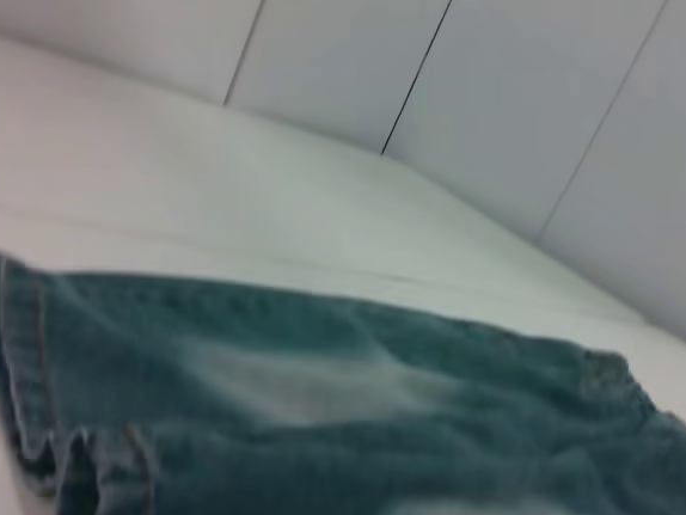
How far does the camera sit from the leg hems seen at [28, 369]?
Answer: 0.305 m
What's the front-to-back distance from the point at [181, 167] to the white panelled wall seen at [506, 69], relative to the camera?
Answer: 0.553 m
Has the point at [215, 414] got more than 0.6 m of space between it and the camera? Answer yes or no.
Answer: no
From where this photo was taken, how far away is the point at [1, 26]?
Answer: 0.957 m
For this image, determine the depth of the point at [668, 286].
Answer: 1.016 m
